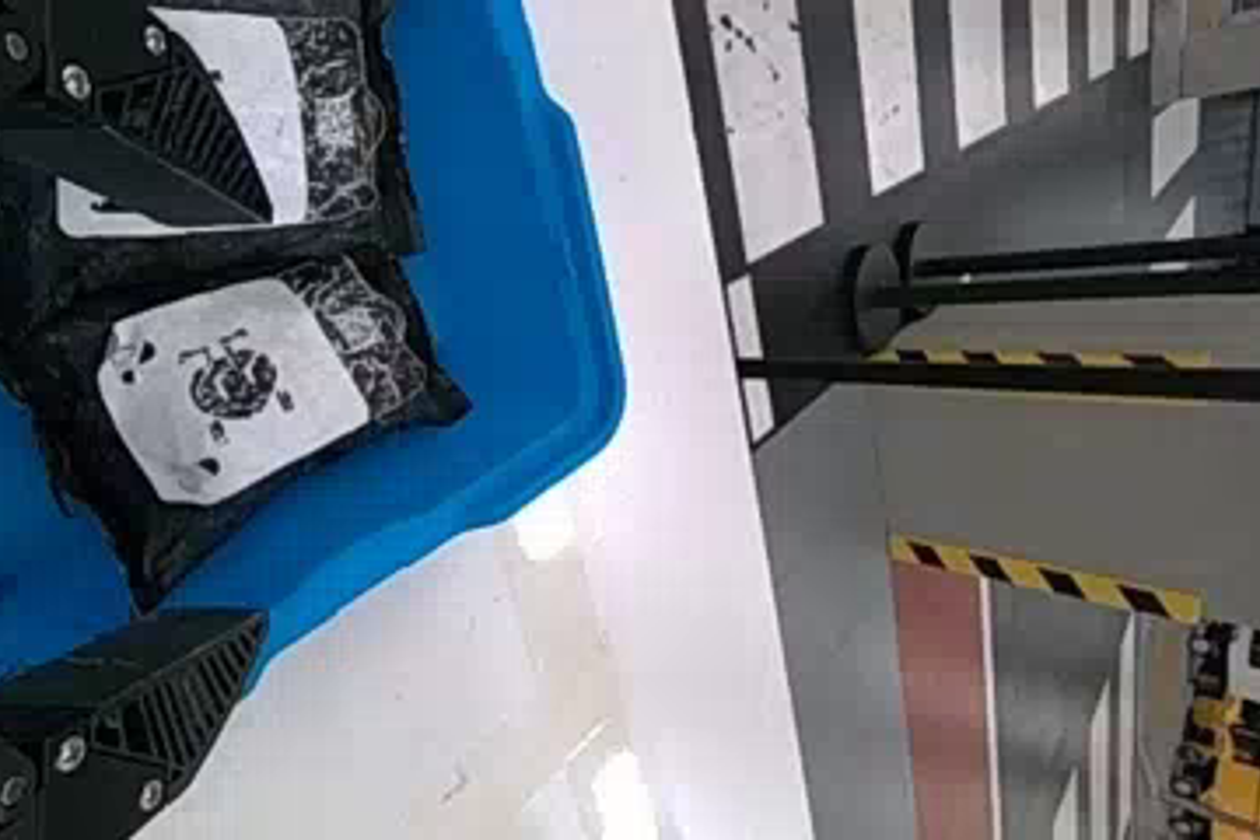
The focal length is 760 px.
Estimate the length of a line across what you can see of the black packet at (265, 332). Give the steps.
Real size ≈ 12.0 cm
Endpoints: (50, 465), (387, 258)
Apparent size = √((387 - 50)² + (465 - 258)²) = 395 px
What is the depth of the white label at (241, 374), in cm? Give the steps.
Real size ≈ 6.2 cm
Endpoints: (124, 436), (320, 333)
Apparent size = √((320 - 124)² + (436 - 333)²) = 221 px
Distance = focal length × real size / apparent size = 760 × 6.2 / 221 = 21.3 cm
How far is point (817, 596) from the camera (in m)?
2.206
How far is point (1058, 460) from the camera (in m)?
2.042
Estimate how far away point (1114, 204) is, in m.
4.393
